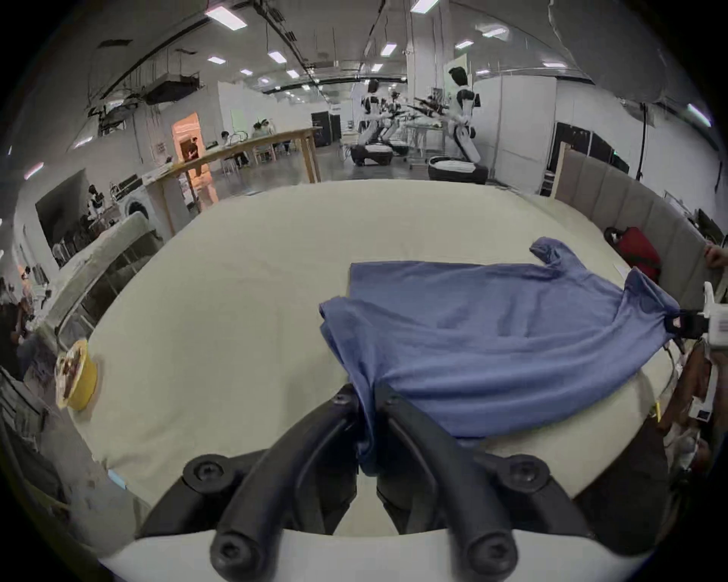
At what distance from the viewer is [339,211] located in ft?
2.069

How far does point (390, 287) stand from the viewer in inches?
13.59

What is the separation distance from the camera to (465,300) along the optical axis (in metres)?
0.299

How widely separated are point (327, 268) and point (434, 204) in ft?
1.530

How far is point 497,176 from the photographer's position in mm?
2616

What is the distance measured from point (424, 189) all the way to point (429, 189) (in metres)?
0.028

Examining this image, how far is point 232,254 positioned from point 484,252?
0.622 m

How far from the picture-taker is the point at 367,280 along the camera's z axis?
36.3 centimetres

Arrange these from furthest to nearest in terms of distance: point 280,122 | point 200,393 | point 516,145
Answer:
point 516,145 > point 280,122 > point 200,393

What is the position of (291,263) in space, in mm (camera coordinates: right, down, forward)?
(-154, -60, 434)

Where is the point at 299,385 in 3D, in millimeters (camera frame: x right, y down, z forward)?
(-80, 114, 241)

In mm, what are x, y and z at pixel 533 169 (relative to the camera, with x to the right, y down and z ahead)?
(2168, -1568, 1910)

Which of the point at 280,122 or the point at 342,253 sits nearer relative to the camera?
the point at 342,253

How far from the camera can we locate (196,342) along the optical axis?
0.938 ft

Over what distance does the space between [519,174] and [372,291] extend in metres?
3.235

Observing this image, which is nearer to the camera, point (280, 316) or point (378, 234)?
point (280, 316)

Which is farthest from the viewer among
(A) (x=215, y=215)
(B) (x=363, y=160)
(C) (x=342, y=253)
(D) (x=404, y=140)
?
(D) (x=404, y=140)

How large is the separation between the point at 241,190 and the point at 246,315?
3793 millimetres

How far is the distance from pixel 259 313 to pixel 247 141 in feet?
5.467

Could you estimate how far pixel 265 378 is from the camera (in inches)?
9.69

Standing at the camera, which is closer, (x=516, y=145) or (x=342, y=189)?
(x=342, y=189)

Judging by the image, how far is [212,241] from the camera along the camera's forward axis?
1.856ft

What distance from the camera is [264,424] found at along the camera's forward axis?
201mm
